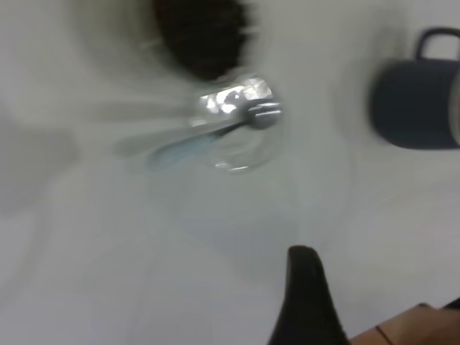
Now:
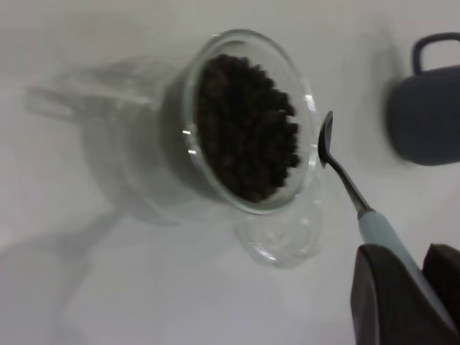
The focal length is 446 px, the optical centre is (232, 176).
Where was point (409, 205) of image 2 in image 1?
[368, 177]
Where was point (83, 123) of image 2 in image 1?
out of view
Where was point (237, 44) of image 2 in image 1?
out of view
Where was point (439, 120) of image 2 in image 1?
[412, 102]
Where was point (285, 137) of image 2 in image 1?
[240, 45]
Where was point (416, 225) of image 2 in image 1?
[369, 198]
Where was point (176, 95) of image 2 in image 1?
out of view
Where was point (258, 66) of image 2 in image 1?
out of view
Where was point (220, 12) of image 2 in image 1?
out of view
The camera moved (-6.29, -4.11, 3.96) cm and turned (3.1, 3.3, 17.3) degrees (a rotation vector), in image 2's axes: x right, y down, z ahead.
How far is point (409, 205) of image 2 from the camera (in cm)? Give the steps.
Same point in image 1: (368, 177)
Lens distortion: small
Corrected for the turn = (368, 177) rotated by (-3.1, -3.3, -17.3) degrees = (339, 165)
Parallax in x = 339 - 409 = -70 px
Pixels from centre = 339 - 232 = 107 px
Depth = (focal length · move right - pixels from centre · move ahead) / parallax = (446 · (-6.29) - 107 · 3.96) / (-70) = (-2805.34 - 423.72) / (-70) = -3229.06 / (-70) = 46.1 cm
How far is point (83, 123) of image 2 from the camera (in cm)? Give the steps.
Same point in image 1: out of view, so can't triangulate
Estimated depth ≈ 24.9 cm
